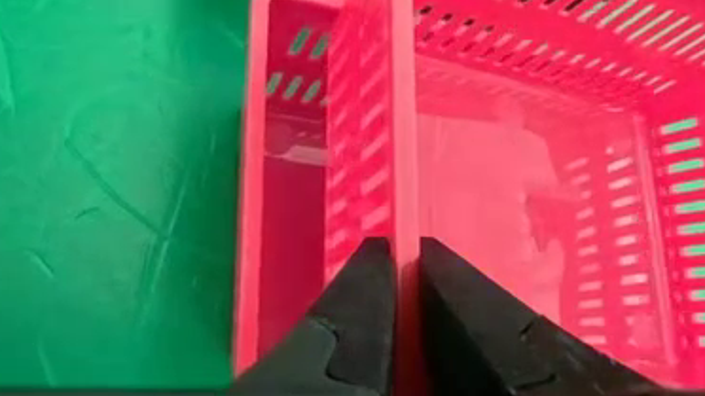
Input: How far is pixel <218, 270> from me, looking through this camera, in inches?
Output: approx. 7.3in
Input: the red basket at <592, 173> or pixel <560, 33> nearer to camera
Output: pixel <560, 33>
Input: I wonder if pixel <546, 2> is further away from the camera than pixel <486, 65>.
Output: no
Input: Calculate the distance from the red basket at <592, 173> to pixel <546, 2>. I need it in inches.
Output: approx. 2.5in
